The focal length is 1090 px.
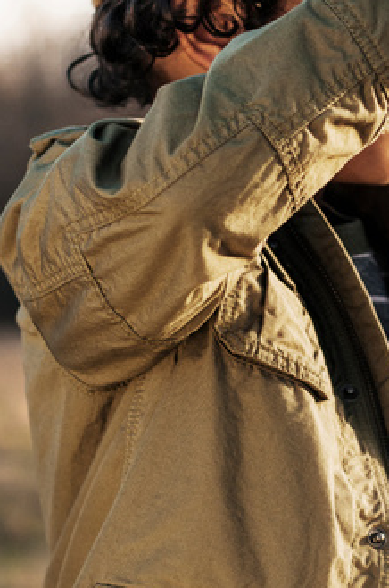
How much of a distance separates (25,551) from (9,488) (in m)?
1.12

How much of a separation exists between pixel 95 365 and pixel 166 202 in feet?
0.79

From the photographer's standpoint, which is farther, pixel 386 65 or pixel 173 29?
pixel 173 29

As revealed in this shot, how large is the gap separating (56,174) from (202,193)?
0.61ft

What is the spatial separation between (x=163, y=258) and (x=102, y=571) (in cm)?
38

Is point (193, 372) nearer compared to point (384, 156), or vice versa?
point (193, 372)

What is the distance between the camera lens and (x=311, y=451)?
123 cm

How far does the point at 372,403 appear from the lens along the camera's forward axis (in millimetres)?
1369

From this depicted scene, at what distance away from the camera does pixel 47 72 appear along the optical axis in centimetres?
2614

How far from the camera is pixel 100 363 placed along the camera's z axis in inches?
48.6

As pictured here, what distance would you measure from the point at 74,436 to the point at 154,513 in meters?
0.20

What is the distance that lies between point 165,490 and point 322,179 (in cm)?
39

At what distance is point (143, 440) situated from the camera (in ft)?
4.16

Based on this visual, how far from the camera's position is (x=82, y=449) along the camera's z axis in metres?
1.40

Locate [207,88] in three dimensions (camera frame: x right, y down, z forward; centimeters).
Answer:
(1, -21, 112)

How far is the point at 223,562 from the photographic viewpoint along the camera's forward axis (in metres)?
1.21

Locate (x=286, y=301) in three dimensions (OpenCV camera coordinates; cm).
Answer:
(11, 1, 132)

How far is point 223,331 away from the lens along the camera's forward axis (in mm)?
1242

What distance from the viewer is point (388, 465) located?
4.42 ft

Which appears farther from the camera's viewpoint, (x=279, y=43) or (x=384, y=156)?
(x=384, y=156)

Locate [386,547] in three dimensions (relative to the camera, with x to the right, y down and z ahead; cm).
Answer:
(23, 30, 129)
